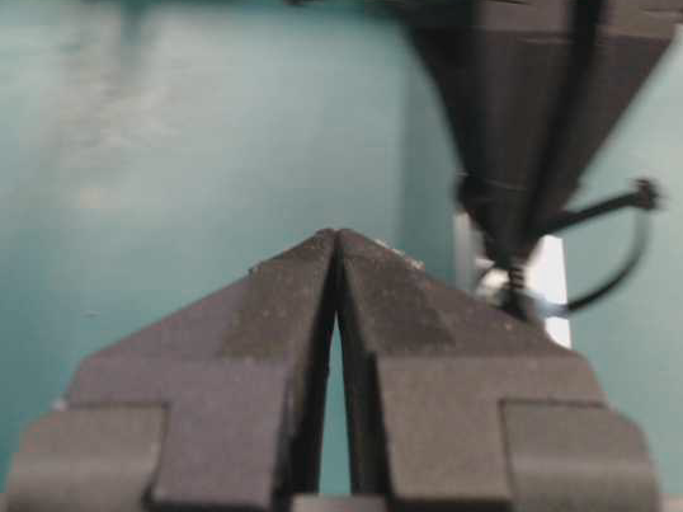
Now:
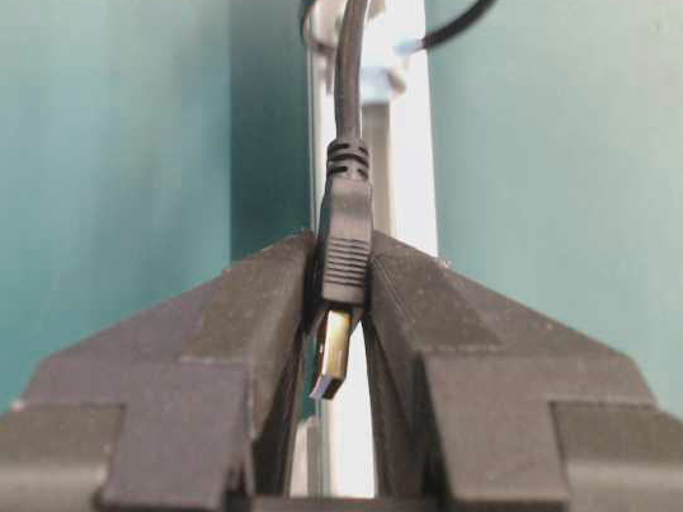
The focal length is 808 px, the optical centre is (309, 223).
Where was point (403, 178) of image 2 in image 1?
hidden
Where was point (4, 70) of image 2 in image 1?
hidden
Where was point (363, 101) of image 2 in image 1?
hidden
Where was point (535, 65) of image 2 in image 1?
[644, 339]
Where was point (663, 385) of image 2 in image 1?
out of view
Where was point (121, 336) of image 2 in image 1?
on the gripper
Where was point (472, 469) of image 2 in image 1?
on the gripper
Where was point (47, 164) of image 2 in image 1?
hidden
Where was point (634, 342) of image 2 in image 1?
out of view
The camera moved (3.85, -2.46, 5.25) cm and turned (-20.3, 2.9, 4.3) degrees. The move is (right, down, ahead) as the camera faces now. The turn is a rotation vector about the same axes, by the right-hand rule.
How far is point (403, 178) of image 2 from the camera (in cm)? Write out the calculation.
Same point in image 1: hidden, so can't triangulate
Depth ≈ 20.0 cm
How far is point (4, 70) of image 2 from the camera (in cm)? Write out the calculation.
Same point in image 1: hidden, so can't triangulate
Depth ≈ 22.7 cm
